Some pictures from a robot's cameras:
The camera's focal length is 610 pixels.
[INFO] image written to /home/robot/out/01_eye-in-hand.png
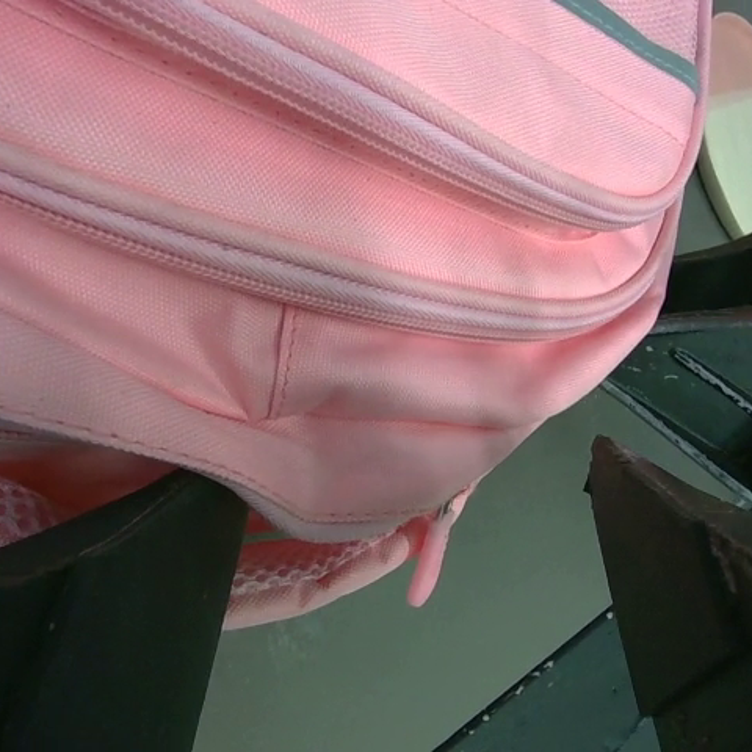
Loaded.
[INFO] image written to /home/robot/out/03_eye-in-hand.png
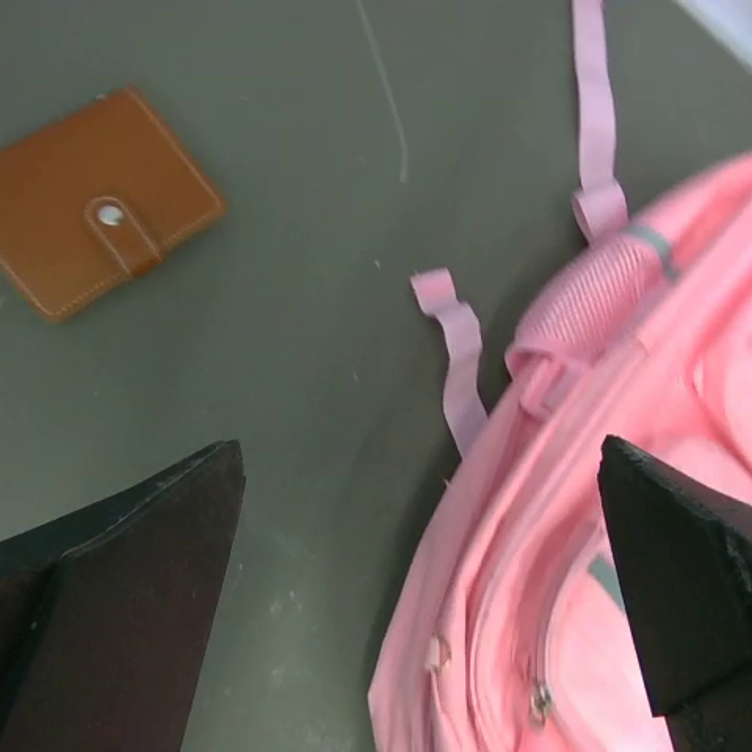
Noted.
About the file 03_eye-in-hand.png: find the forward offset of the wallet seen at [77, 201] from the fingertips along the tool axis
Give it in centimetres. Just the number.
16.8
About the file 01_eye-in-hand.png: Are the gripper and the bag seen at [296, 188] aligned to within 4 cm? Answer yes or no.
No.
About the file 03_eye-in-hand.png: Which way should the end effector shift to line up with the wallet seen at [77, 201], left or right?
left
